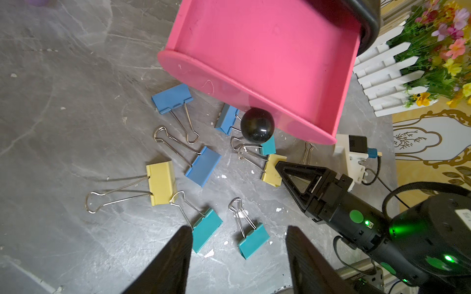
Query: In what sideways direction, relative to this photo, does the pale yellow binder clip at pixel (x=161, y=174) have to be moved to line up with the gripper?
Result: right
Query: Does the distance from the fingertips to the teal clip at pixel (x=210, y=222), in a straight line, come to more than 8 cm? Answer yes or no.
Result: yes
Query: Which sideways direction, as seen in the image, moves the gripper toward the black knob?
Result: right
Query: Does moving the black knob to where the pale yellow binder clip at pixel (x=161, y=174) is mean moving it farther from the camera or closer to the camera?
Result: farther
